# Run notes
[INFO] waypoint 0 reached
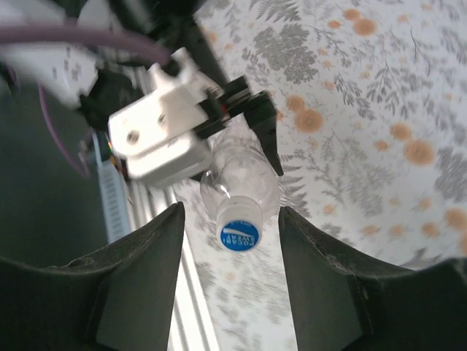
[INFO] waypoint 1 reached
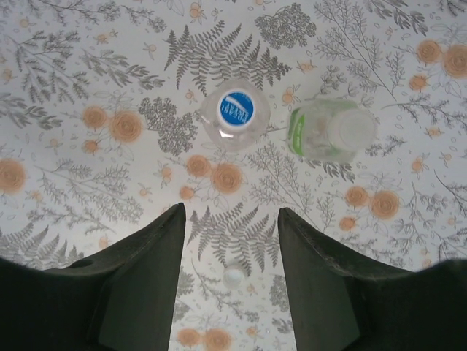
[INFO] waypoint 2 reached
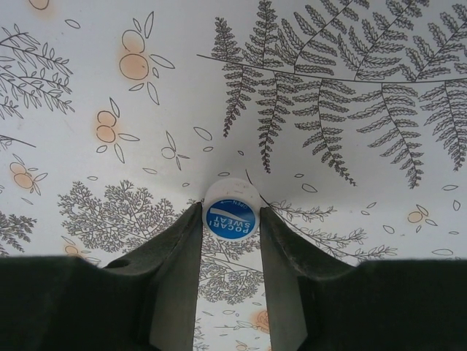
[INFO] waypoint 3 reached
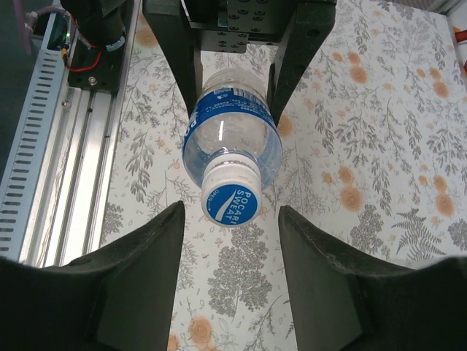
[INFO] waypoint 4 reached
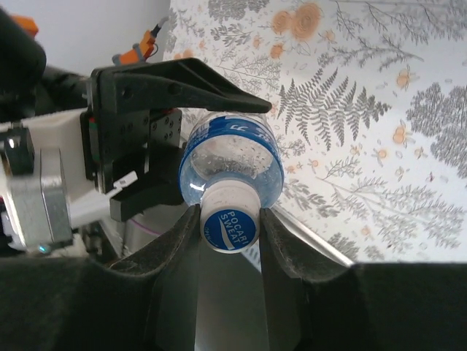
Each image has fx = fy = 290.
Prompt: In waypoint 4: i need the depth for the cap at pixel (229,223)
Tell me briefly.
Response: Approximately 11.5 cm.

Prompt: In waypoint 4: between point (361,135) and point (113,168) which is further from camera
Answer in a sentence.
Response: Point (361,135) is further.

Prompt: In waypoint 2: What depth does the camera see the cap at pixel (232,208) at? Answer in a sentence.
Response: It's 13.6 cm away.

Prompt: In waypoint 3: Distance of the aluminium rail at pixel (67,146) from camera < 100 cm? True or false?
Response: True

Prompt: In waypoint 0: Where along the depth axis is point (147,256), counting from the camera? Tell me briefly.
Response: Looks like 8.6 cm.

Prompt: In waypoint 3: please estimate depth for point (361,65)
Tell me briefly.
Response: 58.2 cm, roughly.

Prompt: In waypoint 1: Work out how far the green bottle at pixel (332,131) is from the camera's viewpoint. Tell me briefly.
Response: Looks like 22.1 cm.

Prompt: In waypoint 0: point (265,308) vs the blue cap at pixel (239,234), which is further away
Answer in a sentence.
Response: The farther one is point (265,308).

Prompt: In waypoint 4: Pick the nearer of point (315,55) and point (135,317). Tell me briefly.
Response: Should be point (135,317).

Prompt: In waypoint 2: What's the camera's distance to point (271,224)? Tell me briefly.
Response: 11.3 cm or so.

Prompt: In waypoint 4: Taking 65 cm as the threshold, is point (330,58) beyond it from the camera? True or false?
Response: False

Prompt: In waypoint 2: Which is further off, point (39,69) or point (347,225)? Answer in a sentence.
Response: Point (347,225) sits farther back.

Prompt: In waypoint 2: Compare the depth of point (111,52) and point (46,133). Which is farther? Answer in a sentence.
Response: It's point (46,133).

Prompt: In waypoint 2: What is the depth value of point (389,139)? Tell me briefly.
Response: 13.0 cm, roughly.

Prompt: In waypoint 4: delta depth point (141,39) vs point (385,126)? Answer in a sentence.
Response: Point (141,39) is 35.6 cm farther back.

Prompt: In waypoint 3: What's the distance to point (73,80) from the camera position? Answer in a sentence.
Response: It's 41.9 cm away.

